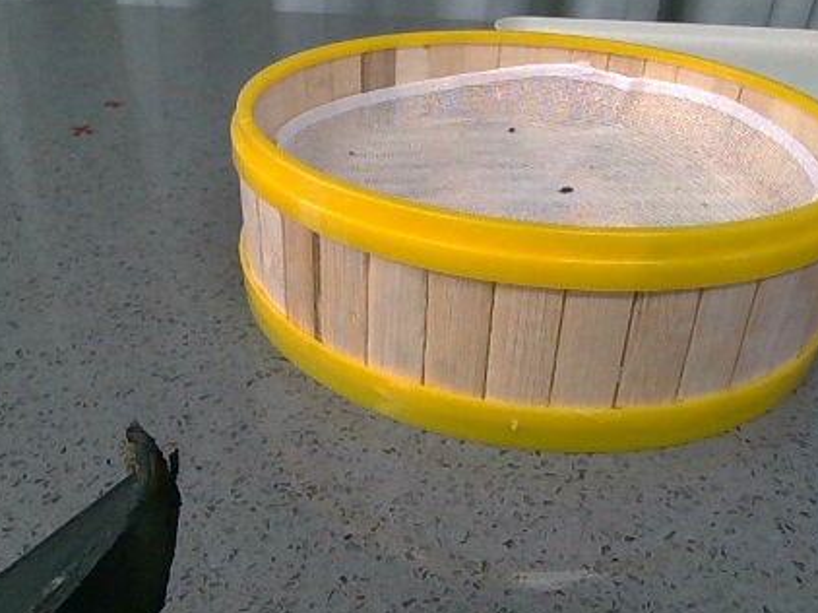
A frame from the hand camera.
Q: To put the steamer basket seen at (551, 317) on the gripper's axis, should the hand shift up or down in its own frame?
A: down
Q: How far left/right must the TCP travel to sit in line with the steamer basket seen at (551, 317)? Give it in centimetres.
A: right 2.4
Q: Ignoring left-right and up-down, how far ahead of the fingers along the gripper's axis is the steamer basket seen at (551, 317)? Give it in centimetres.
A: 9.3
